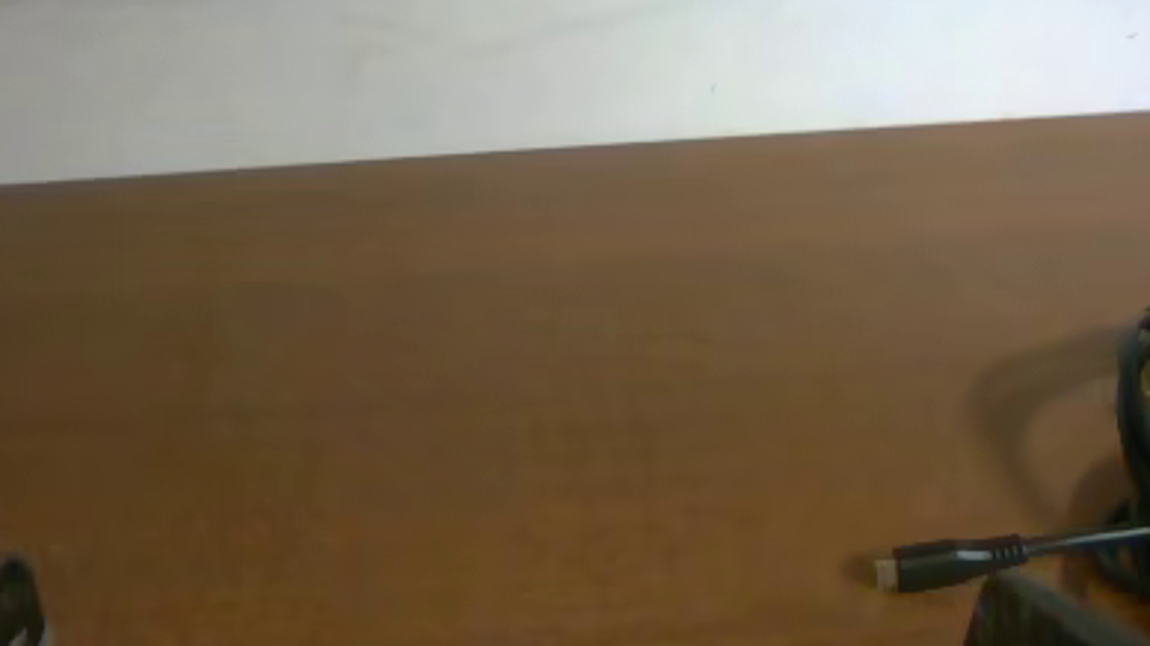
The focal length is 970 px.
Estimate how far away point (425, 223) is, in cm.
54.4
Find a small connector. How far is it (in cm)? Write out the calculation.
Position in the image: (941, 564)
Opposite edges: (879, 574), (1025, 550)
Apparent size = √((1025 − 879)² + (574 − 550)²) = 148 px
Real size ≈ 4.7 cm
Distance = focal length × real size / apparent size = 970 × 4.7 / 148 = 30.8 cm
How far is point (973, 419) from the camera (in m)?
0.37
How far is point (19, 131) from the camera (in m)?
0.61
